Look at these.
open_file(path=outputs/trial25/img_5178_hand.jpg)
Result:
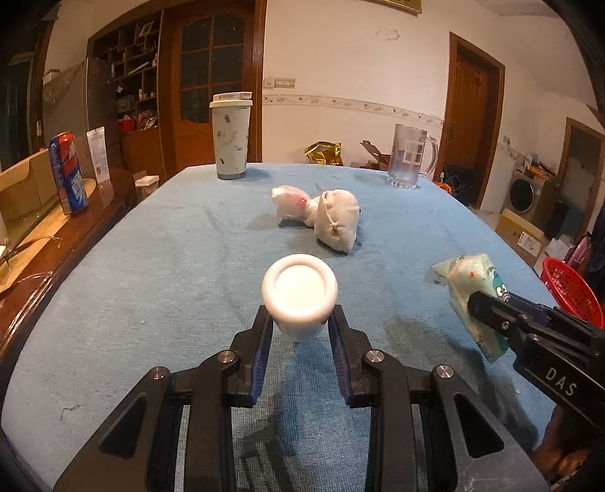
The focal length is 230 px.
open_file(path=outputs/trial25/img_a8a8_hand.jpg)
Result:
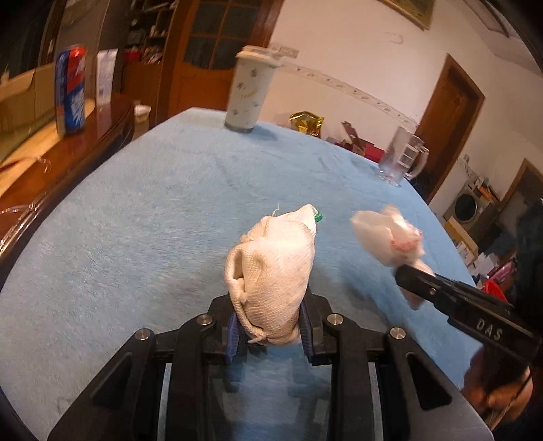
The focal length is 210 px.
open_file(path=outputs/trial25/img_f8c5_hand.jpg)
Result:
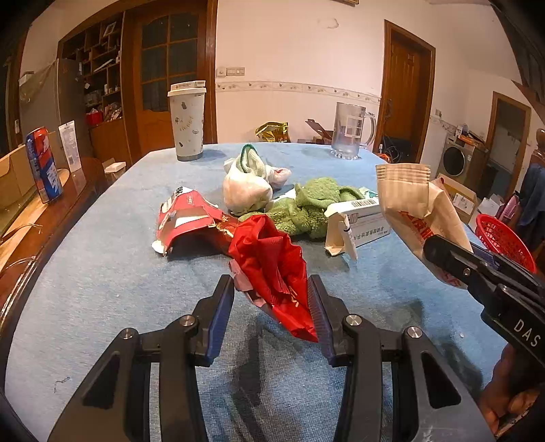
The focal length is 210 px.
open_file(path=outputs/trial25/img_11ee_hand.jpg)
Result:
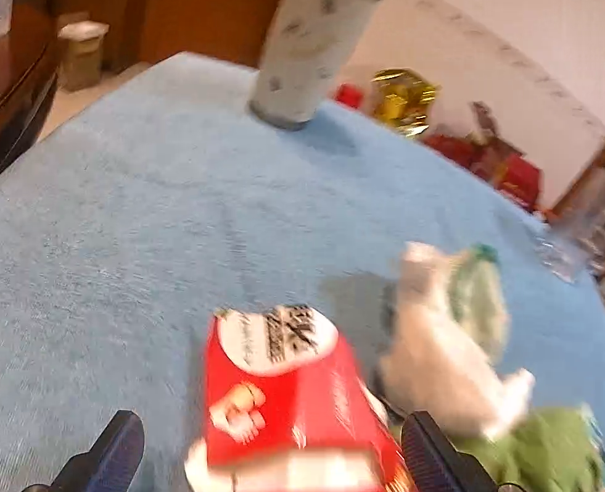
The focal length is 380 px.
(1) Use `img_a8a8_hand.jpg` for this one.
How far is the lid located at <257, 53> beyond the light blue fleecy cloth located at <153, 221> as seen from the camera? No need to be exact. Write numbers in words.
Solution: One hundred fourteen millimetres.
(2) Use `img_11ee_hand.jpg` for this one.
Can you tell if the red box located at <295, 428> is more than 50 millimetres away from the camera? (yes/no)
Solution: Yes.
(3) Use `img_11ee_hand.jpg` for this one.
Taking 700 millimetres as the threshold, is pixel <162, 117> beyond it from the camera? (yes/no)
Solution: No.
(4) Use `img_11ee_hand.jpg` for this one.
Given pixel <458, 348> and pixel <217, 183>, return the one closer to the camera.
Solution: Pixel <458, 348>.
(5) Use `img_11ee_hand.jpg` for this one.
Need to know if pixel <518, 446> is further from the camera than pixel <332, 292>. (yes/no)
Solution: No.
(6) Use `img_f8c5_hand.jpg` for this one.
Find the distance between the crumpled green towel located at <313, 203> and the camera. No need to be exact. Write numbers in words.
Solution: Two hundred thirteen millimetres.
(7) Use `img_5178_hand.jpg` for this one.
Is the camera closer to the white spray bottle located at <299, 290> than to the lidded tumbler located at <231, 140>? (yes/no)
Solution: Yes.
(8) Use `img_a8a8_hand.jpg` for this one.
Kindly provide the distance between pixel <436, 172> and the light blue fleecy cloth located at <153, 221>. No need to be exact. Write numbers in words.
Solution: Three thousand five hundred one millimetres.
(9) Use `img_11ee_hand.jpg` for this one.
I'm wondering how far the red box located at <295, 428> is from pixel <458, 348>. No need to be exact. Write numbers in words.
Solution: Ninety-two millimetres.
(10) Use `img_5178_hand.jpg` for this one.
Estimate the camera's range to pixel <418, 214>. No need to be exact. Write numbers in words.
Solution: Three hundred seventy-six millimetres.
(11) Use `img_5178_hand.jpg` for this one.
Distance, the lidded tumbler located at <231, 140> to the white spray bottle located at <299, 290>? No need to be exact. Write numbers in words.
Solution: Four hundred twenty-nine millimetres.
